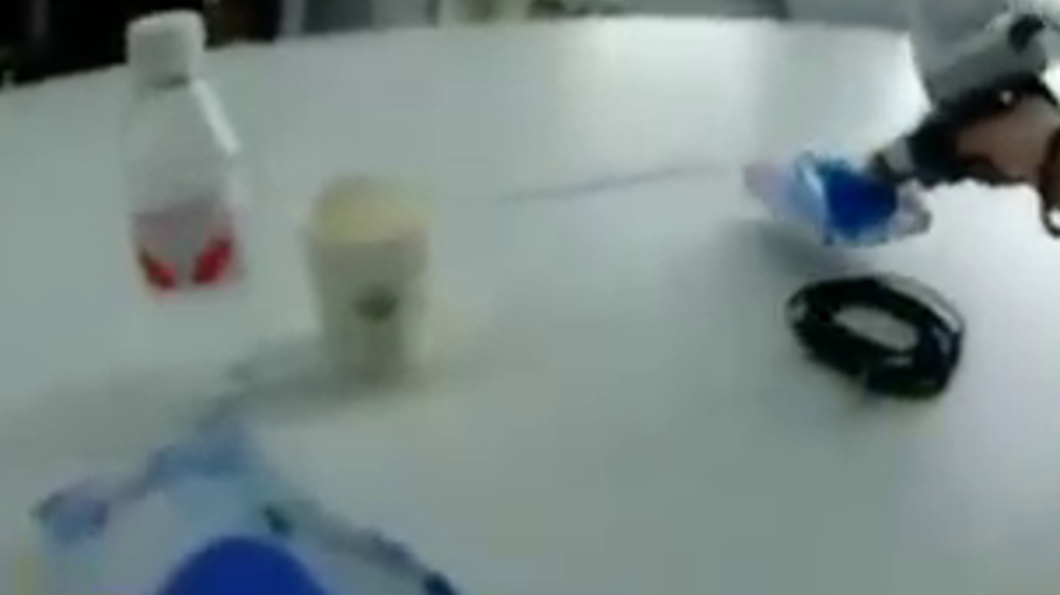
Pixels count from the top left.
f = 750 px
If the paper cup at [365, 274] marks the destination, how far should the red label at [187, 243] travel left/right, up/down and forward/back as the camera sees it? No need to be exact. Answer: Right 7 centimetres; down 1 centimetre; forward 3 centimetres
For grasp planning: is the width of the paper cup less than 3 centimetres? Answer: No
